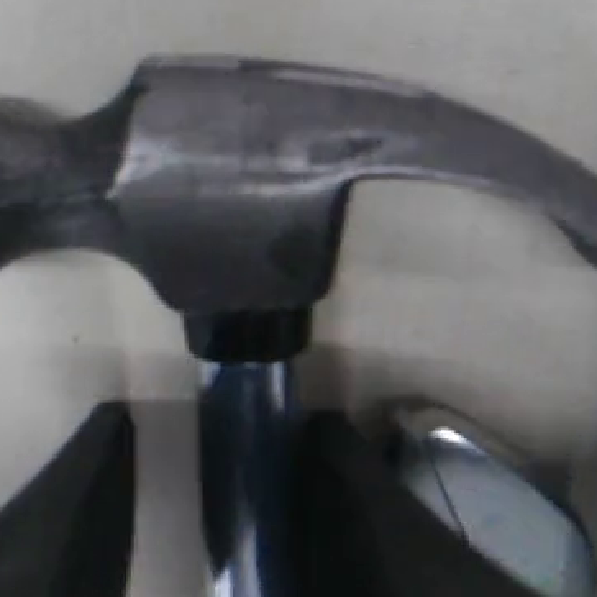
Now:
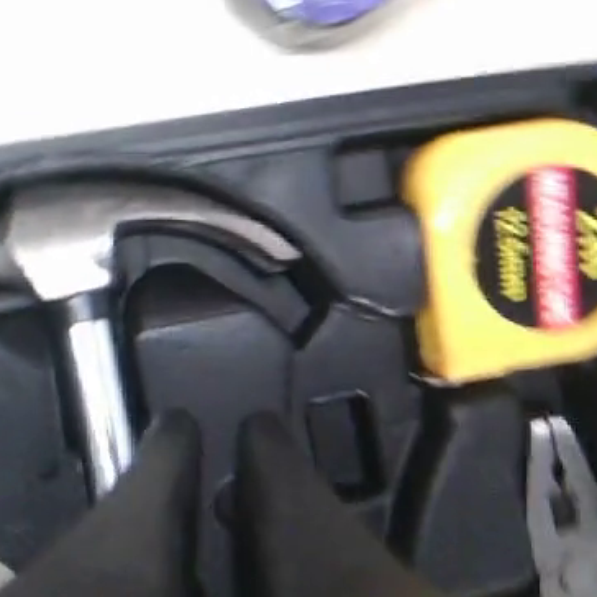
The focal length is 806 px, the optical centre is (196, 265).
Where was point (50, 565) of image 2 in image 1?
on the gripper
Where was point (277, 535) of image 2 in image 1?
on the gripper
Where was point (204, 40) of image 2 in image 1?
out of view
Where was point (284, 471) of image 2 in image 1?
on the gripper
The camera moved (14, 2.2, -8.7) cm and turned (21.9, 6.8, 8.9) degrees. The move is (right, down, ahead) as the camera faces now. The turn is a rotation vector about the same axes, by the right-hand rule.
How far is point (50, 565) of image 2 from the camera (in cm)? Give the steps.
In image 1: it moves with the camera, so can't triangulate
Estimated depth ≈ 7.4 cm
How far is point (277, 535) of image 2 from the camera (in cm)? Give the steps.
In image 1: it moves with the camera, so can't triangulate
Estimated depth ≈ 8.1 cm
